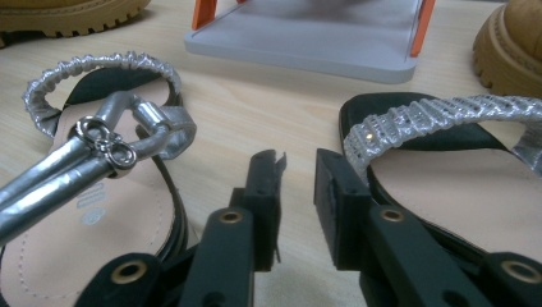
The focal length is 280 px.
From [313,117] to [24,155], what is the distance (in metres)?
0.203

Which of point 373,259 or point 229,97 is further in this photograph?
point 229,97

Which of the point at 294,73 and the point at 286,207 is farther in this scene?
the point at 294,73

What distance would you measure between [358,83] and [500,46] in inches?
4.13

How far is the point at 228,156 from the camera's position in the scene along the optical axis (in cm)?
17.8

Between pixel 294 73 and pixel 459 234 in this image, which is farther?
pixel 294 73

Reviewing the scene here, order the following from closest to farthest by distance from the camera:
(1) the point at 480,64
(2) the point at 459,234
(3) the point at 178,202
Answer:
1. (2) the point at 459,234
2. (3) the point at 178,202
3. (1) the point at 480,64

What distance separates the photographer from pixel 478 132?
0.523 ft

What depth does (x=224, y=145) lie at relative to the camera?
0.186 meters

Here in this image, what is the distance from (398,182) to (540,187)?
63 millimetres

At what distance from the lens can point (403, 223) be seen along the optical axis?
0.065m

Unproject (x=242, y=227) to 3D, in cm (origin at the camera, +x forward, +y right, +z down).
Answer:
(6.5, -0.7, 1.7)

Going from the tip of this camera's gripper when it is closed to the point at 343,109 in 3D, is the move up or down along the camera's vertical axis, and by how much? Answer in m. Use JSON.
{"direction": "up", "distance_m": 0.035}

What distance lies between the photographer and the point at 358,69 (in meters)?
0.236

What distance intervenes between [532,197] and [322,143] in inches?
4.11

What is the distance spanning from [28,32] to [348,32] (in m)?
0.423

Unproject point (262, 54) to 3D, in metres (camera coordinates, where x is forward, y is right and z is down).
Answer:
(0.266, -0.007, -0.095)

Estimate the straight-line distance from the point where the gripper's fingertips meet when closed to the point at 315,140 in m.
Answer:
0.077

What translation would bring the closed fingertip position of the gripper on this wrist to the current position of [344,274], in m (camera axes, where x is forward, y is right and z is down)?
(0.007, 0.023, 0.046)

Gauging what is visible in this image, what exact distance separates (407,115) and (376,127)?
0.015 meters

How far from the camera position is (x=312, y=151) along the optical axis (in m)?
0.176

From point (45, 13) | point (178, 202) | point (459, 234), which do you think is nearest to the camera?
point (459, 234)

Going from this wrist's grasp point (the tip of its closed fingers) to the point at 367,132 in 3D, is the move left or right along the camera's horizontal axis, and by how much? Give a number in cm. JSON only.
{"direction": "right", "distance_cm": 4.1}

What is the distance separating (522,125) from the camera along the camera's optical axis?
181mm

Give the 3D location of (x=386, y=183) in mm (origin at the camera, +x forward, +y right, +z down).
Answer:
(134, 56, 15)

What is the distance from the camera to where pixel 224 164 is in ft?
0.567

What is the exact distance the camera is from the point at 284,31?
0.998 ft
